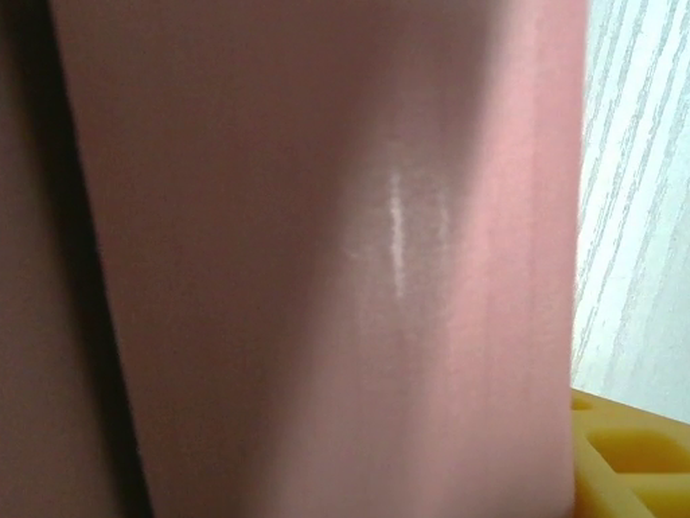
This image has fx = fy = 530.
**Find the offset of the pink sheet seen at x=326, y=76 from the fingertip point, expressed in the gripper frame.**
0.5 cm to the left, 6.3 cm up and 2.7 cm back from the fingertips.

